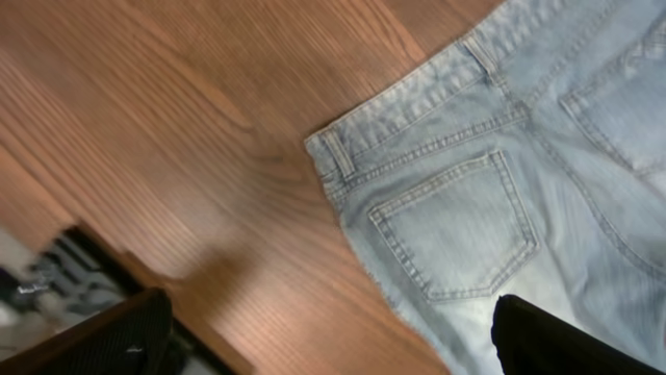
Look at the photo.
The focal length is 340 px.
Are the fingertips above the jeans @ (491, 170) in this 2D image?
No.
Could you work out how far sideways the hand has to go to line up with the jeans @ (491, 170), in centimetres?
Right: 15 centimetres.
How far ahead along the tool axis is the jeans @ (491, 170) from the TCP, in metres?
0.23 metres.
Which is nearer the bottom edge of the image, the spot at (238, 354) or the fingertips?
The spot at (238, 354).
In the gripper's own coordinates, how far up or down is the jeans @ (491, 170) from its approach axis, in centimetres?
Down: 5 centimetres.
